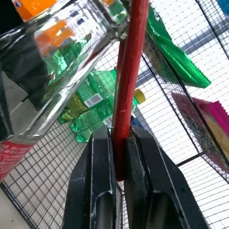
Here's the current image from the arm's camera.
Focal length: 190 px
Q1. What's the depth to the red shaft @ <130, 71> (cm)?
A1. 7.3 cm.

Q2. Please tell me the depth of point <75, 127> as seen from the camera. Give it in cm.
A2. 39.1 cm.

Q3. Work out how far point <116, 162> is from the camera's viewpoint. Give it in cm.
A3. 8.1 cm.

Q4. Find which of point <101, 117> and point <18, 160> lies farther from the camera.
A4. Point <101, 117>.

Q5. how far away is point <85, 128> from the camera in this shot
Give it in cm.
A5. 39.5 cm.

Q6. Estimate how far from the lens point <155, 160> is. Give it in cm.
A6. 6.9 cm.

